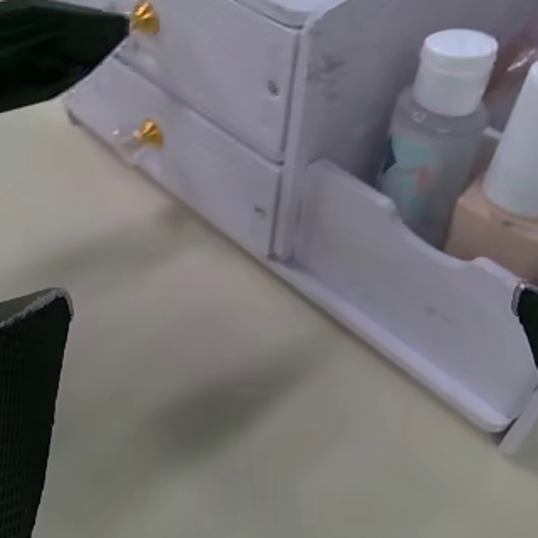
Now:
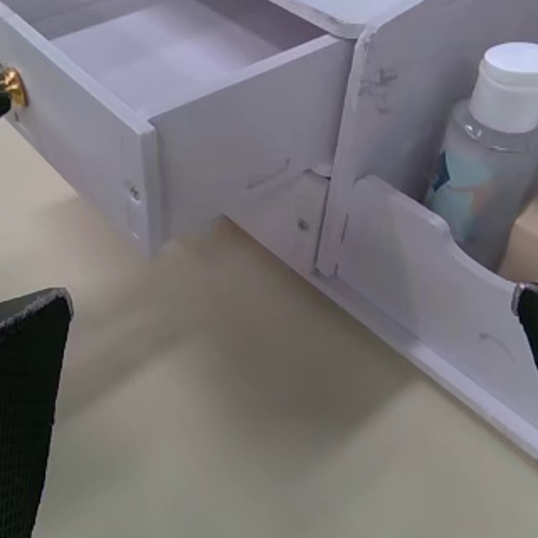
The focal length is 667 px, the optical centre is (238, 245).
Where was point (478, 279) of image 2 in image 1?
[425, 257]
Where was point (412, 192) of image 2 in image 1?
[363, 174]
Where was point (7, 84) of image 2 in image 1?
moved
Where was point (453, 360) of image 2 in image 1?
[404, 337]
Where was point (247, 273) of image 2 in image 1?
[208, 259]
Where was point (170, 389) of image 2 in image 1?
[132, 371]
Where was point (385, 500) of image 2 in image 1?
[340, 471]
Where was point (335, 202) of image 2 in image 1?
[288, 186]
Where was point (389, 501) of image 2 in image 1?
[344, 473]
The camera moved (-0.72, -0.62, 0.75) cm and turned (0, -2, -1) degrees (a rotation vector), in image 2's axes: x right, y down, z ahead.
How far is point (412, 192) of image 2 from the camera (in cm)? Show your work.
Match in image 1: (363, 174)
Lens distortion: small
Corrected for the turn = (363, 174) rotated by (0, 2, 1) degrees = (389, 176)
Parallax in x = 389 - 412 = -23 px
Pixels from centre = 389 - 238 = 151 px
Depth = (focal length × move right - pixels from centre × move ahead) / parallax = (667 × (-0.72) - 151 × 0.75) / (-23) = (-480.24 - 113.25) / (-23) = -593.49 / (-23) = 25.8 cm
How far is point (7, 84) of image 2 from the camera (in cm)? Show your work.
Match in image 1: it moved, so can't triangulate
Depth ≈ 21.4 cm
